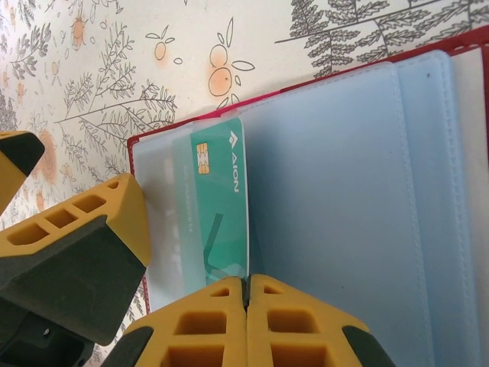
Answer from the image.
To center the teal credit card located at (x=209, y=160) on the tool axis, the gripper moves 1.3 centimeters left and 3.1 centimeters up.
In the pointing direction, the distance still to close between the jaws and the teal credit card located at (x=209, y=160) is 3.2 centimeters.
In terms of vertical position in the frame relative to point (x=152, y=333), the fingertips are further up.
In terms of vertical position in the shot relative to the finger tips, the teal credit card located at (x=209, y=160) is further up.
